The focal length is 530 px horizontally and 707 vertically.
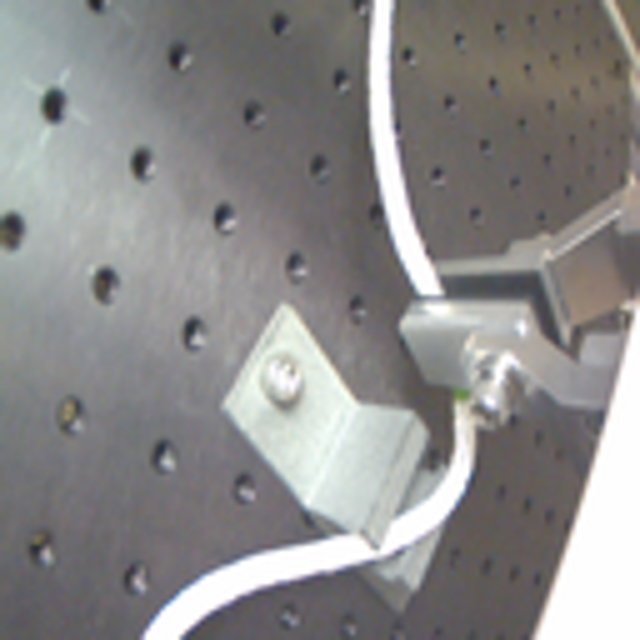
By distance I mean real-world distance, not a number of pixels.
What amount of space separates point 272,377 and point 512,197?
0.14 meters

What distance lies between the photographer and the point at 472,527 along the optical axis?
7.89 inches

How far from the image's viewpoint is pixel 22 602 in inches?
4.13

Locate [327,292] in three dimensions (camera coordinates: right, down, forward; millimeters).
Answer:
(3, -7, 157)

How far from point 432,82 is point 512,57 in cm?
6.2

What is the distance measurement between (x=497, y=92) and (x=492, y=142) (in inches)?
0.75

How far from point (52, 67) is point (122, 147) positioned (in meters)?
0.02

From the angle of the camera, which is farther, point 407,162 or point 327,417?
point 407,162

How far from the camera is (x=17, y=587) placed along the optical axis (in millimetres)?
104

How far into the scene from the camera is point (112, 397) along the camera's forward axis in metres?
0.12

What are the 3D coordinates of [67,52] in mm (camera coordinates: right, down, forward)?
(-59, -48, 112)

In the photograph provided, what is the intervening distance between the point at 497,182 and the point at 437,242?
0.149 feet

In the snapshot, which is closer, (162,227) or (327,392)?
(162,227)

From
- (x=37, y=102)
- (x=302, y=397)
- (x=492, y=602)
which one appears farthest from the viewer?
(x=492, y=602)

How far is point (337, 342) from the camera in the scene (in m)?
0.16

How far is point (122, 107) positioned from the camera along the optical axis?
12.0 centimetres

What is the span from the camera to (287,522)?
14.8cm

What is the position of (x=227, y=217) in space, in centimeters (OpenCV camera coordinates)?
(-2.5, -2.2, 14.4)

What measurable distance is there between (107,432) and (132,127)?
56 mm

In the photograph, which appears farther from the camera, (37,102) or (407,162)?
(407,162)

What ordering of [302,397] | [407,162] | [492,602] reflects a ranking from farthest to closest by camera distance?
1. [492,602]
2. [407,162]
3. [302,397]

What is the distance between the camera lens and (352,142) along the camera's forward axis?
0.16m

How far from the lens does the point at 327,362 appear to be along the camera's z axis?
6.03 inches
